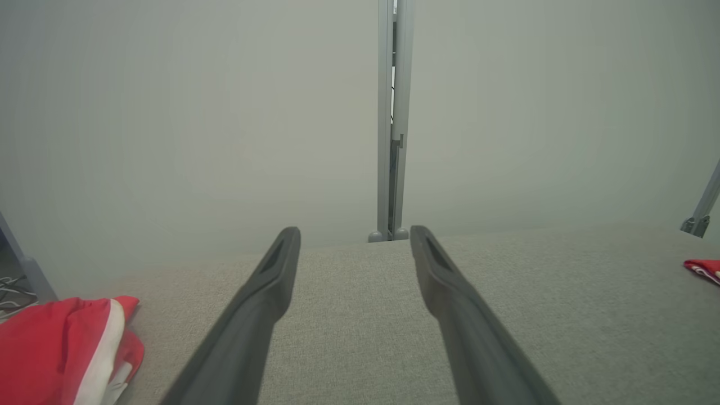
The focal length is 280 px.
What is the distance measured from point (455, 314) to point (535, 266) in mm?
394

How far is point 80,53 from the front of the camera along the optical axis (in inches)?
20.80

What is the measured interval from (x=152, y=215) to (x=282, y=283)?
0.800 m

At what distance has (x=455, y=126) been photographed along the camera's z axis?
2.255 ft

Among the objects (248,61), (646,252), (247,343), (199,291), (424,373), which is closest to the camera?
(247,343)

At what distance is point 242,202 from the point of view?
70.4cm

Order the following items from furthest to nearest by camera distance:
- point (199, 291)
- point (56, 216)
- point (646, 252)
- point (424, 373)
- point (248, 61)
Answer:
point (56, 216), point (248, 61), point (646, 252), point (199, 291), point (424, 373)

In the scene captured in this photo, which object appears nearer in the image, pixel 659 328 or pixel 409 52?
pixel 659 328

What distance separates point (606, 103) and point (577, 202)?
0.900 feet

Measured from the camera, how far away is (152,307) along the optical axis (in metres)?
0.342

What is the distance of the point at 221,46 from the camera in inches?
22.11

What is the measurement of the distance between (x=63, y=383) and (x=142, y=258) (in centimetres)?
66.0

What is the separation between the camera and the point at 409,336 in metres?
0.282

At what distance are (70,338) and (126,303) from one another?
0.389 ft

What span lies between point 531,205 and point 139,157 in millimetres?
1036

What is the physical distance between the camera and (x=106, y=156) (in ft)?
2.031

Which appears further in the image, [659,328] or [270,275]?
[659,328]

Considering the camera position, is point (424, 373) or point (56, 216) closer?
point (424, 373)

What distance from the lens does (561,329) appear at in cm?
28.2

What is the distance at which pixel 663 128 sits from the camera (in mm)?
721

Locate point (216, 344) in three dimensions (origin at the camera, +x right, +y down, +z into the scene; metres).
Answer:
(-0.031, 0.028, 0.058)

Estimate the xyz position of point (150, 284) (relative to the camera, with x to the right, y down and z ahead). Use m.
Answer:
(-0.309, 0.102, 0.397)

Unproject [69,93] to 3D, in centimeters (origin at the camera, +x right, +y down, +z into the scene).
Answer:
(-62.4, -26.1, 55.5)
